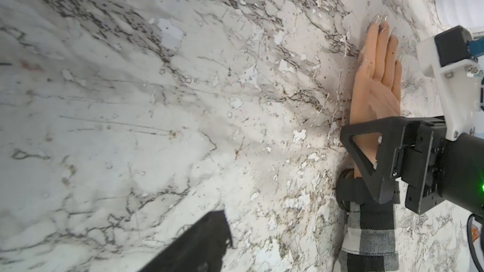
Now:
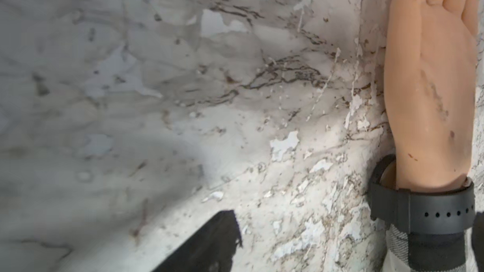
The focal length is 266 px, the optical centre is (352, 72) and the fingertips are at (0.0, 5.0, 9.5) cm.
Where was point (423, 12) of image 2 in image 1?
[371, 81]
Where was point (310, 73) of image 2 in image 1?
[315, 101]
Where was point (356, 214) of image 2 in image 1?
[327, 201]
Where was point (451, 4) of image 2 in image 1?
[386, 82]
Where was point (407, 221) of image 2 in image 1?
[360, 197]
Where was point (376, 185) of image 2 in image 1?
[341, 179]
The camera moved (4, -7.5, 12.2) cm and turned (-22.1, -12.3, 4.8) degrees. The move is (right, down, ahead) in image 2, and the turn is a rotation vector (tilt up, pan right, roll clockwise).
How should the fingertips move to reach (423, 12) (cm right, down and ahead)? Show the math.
In image 1: (371, 81)
Lens distortion: small, but non-square pixels can throw off triangulation
Estimated depth ~ 15.7 cm
Right of the camera ~ 4.2 cm
Down from the camera ~ -3.3 cm
Offset = (right, down, depth) - fingertips = (4.2, -3.3, 15.7) - (0.0, 5.0, 9.5) = (4.2, -8.3, 6.2) cm
Between the fingers? no
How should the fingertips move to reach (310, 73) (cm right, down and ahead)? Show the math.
In image 1: (315, 101)
Lens distortion: small
With the camera's turn undone = (315, 101) rotated by (22.1, 12.3, -4.8) degrees = (371, -3)
Disparity in y = -3 - 73 = -76 px
Pixels from centre = -3 - 72 = -75 px
Depth = (focal length * move down - pixels from centre * move ahead) / disparity = (266 * (-7.5) - (-75) * 12.2) / (-76) = (-1995 - (-915)) / (-76) = -1080 / (-76) = 14.2 cm
Right of the camera = (x - centre x) * depth / focal length = (310 - 352) * 14.2 / 266 = -2.2 cm
Down from the camera = (y - centre y) * depth / focal length = (73 - 72) * 14.2 / 266 = 0.1 cm
Offset = (right, down, depth) - fingertips = (-2.2, 0.1, 14.2) - (0.0, 5.0, 9.5) = (-2.2, -4.9, 4.7) cm
Between the fingers? no
